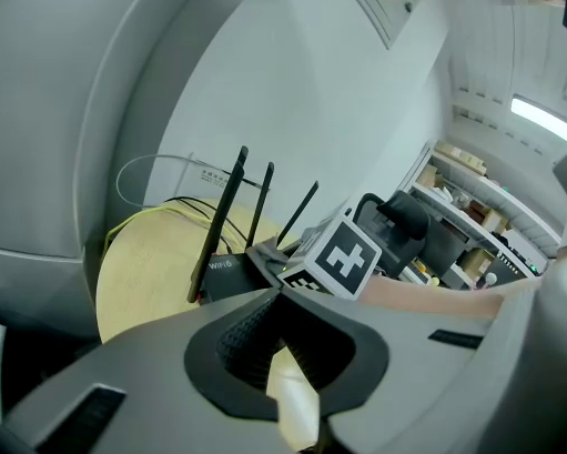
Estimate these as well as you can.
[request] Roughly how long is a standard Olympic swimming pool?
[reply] 50 metres
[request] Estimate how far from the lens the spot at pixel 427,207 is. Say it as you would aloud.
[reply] Seventy-five inches.
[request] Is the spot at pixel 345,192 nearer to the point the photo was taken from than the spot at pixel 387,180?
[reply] Yep.
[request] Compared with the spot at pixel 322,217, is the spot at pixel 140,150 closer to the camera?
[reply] Yep.
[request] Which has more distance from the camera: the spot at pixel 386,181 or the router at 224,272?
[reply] The spot at pixel 386,181.
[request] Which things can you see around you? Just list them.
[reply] Router, cables, marker block, arm, chair, shelves, boxes, ceiling light
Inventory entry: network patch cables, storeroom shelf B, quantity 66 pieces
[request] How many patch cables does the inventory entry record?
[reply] The entry records 66 pieces.
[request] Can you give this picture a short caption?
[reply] Gripper view of a cluttered workspace
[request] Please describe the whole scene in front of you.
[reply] Your gripper is in the foreground, with a black WiFi router and its upright antennas on a pale wooden surface just beyond it. Near the router is a block with a black-and-white square marker, and an arm reaches in from the right. Behind are a white wall, a dark chair and shelves holding boxes, all tilted by the wide-angle view.
